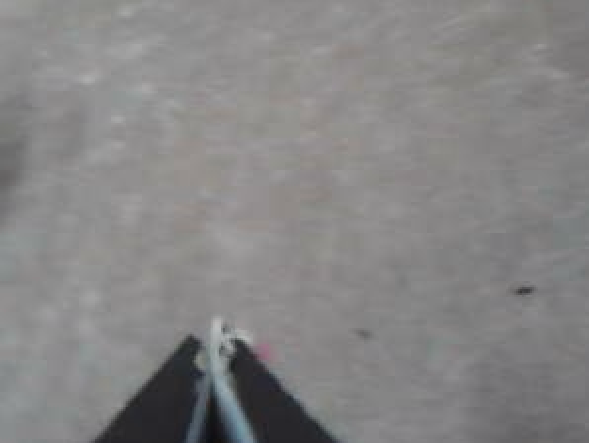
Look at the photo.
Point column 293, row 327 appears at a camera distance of 30.5 cm.
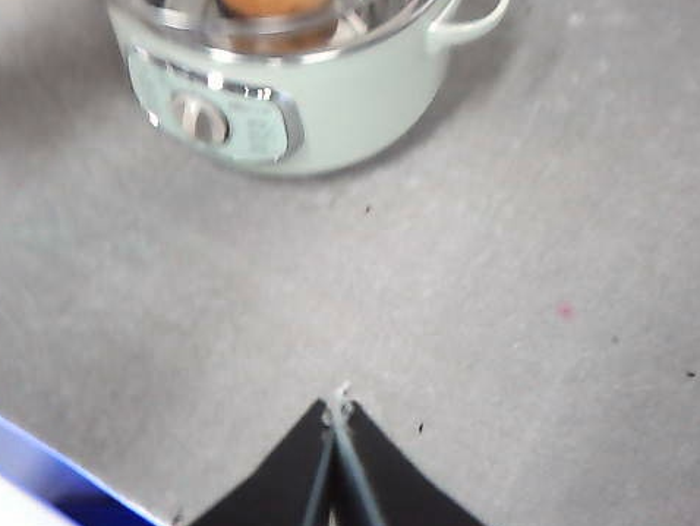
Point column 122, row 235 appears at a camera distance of 48.4 cm.
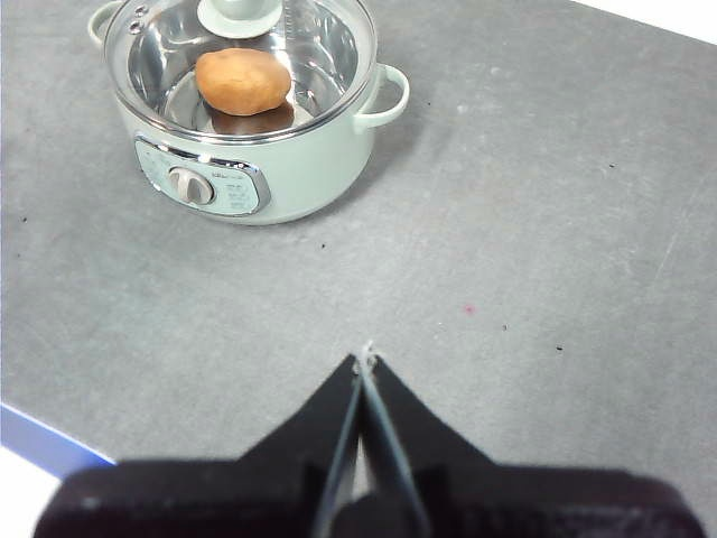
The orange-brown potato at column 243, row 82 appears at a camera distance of 48.3 cm.
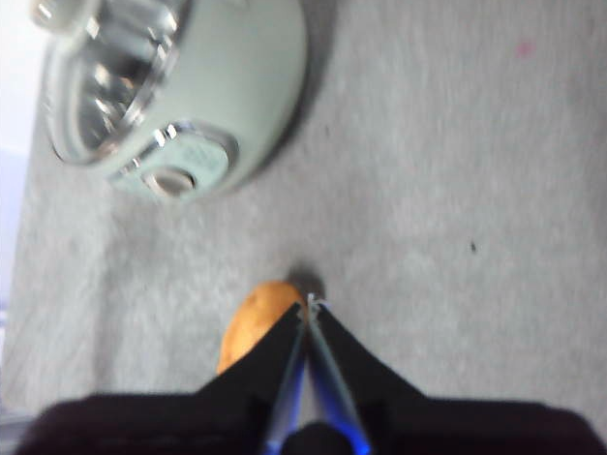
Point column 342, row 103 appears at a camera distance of 36.7 cm.
